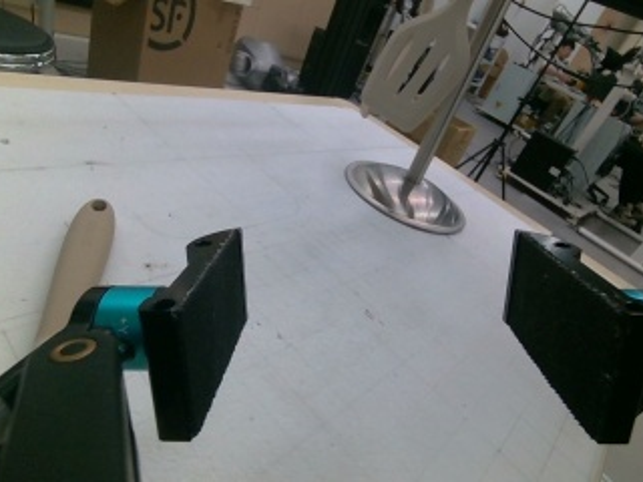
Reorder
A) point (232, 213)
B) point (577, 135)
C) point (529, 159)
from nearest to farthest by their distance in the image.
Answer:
point (232, 213)
point (529, 159)
point (577, 135)

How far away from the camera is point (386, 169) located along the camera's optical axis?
520mm

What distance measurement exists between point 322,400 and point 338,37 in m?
1.39

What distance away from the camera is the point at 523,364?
0.32 m

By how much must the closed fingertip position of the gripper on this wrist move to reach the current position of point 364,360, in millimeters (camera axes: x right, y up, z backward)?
(12, -66, -150)

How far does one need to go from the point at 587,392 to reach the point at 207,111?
48.1cm

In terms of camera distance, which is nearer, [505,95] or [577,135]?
[577,135]

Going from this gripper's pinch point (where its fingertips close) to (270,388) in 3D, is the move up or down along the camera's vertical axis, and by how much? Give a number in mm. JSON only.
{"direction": "down", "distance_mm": 69}

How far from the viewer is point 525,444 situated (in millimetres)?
252

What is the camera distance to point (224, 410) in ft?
0.67

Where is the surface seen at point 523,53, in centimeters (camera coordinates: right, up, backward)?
(170.1, 158.3, -358.5)

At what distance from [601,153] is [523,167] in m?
0.61

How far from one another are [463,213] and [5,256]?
0.46 metres

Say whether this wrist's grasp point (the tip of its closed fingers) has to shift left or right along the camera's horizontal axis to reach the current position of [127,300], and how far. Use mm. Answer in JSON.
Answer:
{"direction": "left", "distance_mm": 48}

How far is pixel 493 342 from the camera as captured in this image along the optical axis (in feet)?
1.08

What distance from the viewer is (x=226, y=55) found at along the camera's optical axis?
192.2 centimetres

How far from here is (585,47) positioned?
3.26 m

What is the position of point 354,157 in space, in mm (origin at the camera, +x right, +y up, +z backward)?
(42, 104, -544)

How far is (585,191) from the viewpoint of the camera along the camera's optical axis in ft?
10.08

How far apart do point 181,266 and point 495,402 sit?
0.21 metres

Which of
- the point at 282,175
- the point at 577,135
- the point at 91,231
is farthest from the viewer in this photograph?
the point at 577,135

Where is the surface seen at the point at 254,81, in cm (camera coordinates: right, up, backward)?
(-36.9, 88.0, -239.7)

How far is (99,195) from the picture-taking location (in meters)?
0.30

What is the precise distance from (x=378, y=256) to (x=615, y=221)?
332.1 cm

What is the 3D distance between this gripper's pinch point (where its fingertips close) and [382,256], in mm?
262

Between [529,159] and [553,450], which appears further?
[529,159]
